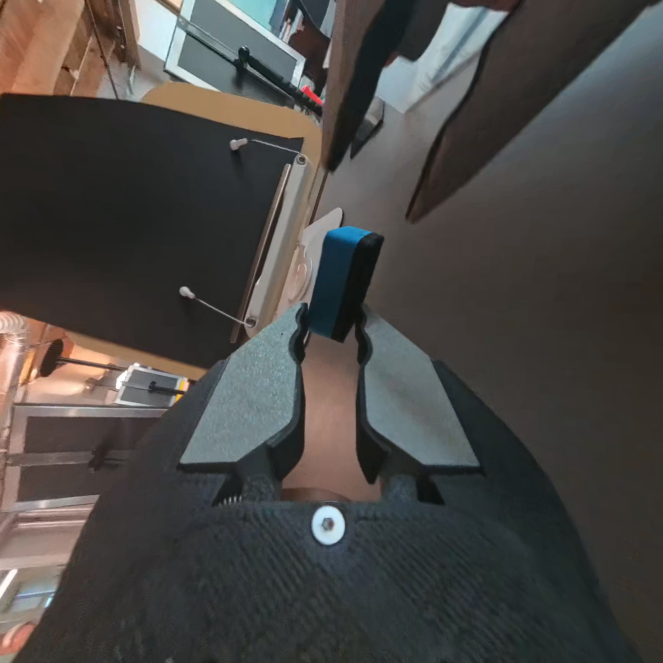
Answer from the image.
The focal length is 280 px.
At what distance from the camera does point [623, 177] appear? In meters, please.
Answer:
0.131 meters
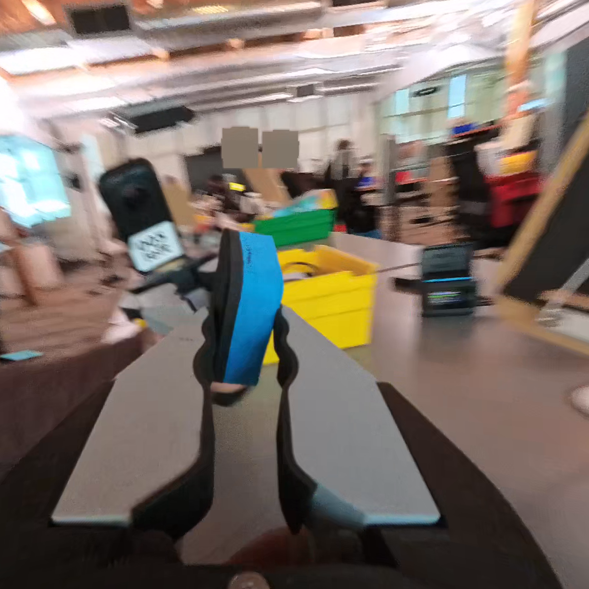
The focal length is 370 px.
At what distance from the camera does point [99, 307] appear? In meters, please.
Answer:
3.888 meters
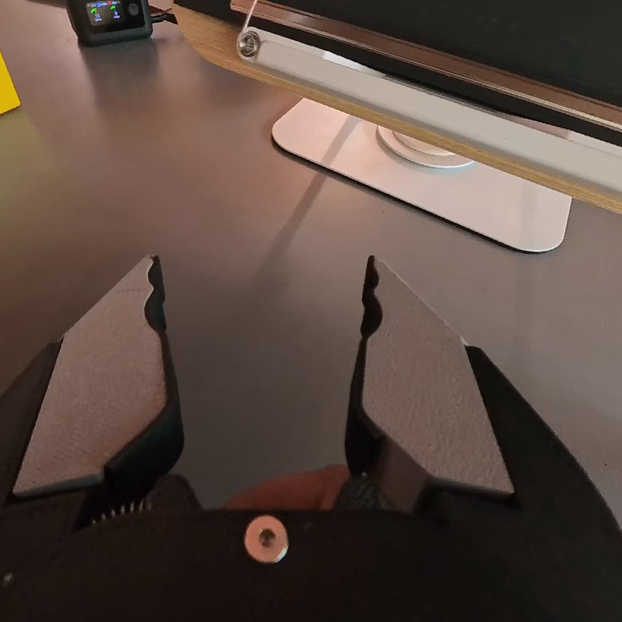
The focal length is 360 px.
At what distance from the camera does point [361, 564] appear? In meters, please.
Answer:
0.051 meters
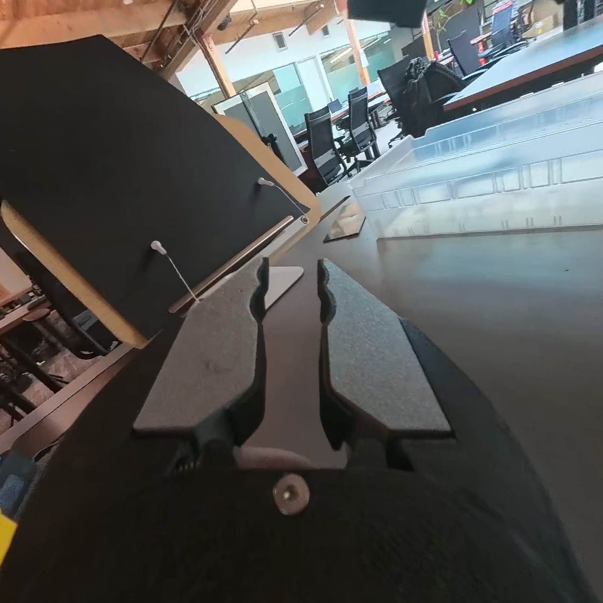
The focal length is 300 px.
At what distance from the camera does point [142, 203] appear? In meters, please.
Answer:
0.341 meters
